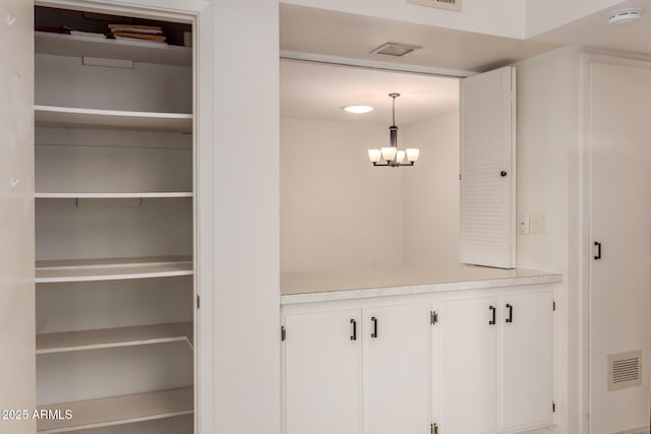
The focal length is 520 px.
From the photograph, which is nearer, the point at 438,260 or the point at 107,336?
the point at 107,336

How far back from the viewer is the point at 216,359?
2199 millimetres

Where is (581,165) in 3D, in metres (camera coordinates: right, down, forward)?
(1.44, -0.29, 2.94)

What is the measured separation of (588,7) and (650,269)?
5.42 feet

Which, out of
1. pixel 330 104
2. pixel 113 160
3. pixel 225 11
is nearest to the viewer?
pixel 225 11

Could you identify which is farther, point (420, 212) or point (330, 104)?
point (420, 212)

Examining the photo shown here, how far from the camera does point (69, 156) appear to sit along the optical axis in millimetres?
2689

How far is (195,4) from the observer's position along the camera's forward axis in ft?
7.05

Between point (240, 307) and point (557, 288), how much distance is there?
186cm

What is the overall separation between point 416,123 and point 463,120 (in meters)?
4.24

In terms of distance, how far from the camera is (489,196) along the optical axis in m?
3.29

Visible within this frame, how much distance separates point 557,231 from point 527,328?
583 millimetres

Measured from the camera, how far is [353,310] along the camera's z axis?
8.23ft

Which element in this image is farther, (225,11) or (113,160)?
(113,160)

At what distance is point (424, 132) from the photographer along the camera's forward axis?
7.36 metres

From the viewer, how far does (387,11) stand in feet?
8.15

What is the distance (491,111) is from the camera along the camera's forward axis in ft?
10.6

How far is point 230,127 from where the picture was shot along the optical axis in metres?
2.21

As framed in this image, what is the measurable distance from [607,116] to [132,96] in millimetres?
2663

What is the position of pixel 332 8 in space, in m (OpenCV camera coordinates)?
(0.03, -0.95, 2.38)

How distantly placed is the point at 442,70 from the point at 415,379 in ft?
6.29

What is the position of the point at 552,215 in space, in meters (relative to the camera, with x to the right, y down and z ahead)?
(1.32, -0.01, 3.01)

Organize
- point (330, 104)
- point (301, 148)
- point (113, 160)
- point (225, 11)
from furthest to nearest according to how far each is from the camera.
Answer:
point (301, 148), point (330, 104), point (113, 160), point (225, 11)
